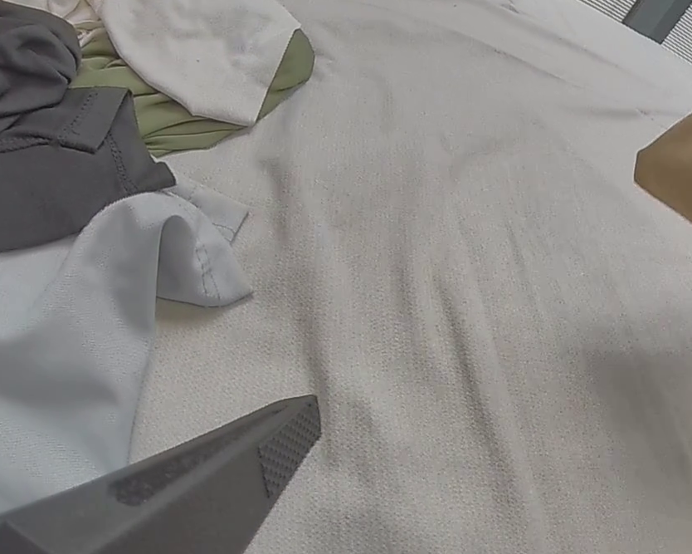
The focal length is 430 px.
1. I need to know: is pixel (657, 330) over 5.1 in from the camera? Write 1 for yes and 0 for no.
1
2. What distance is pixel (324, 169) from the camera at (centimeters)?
It's about 26.9 cm away.
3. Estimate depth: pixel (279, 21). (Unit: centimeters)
30.4 cm, roughly.
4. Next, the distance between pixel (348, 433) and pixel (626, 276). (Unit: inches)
Roughly 9.4 in.
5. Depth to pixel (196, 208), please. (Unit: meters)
Estimated at 0.207 m.
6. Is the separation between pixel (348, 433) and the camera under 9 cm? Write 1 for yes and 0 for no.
0
